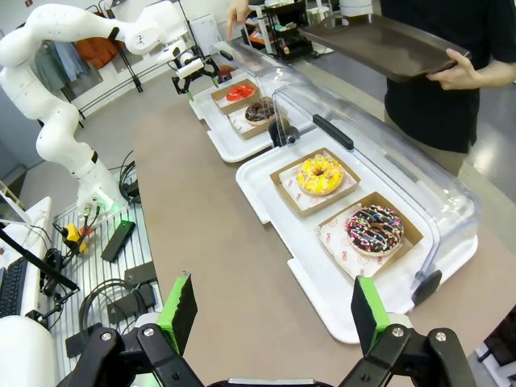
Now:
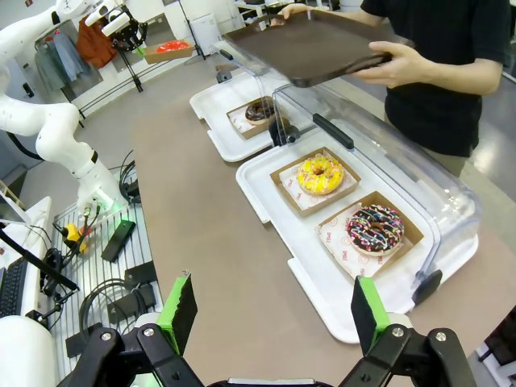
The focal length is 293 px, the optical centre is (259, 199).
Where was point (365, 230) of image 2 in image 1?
[365, 231]
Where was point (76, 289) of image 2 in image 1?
[77, 289]
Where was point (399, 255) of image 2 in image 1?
[399, 256]
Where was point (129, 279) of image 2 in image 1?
[129, 279]
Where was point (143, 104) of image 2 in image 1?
[143, 104]
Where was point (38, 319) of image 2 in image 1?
[38, 319]
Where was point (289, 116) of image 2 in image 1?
[289, 117]
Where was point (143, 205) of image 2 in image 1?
[143, 205]
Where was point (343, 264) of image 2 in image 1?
[342, 264]
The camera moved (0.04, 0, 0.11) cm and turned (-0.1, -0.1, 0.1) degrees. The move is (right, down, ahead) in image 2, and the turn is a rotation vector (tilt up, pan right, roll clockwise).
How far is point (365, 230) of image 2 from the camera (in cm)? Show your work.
In image 1: (365, 231)
Lens distortion: too large to triangulate
Depth: about 45.4 cm
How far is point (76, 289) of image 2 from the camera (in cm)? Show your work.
In image 1: (77, 289)
Lens distortion: too large to triangulate
Depth: about 66.8 cm
